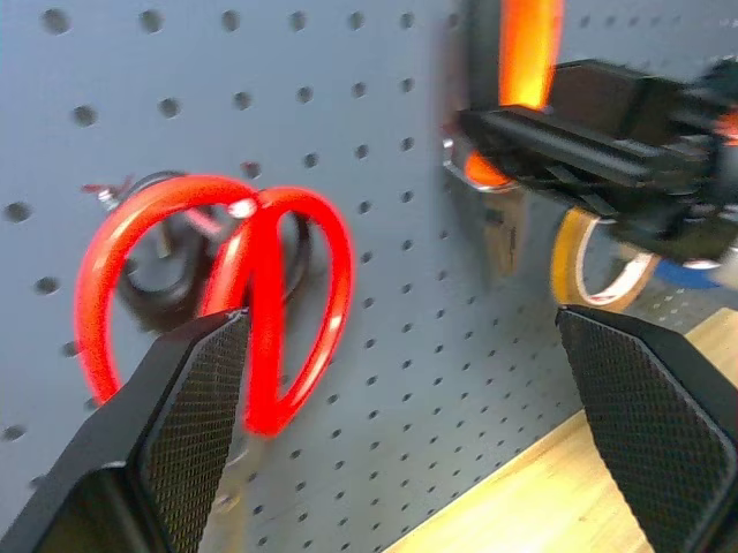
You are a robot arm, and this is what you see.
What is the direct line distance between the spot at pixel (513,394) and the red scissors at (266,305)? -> Somewhere around 0.240 m.
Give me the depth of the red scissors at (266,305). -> It's about 0.143 m away.
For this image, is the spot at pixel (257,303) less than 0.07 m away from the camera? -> no
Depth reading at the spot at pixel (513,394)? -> Depth: 0.327 m.
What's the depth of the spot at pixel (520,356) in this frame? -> About 0.311 m from the camera.
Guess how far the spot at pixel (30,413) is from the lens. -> 0.152 m or so.
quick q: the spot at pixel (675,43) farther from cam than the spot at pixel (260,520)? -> yes
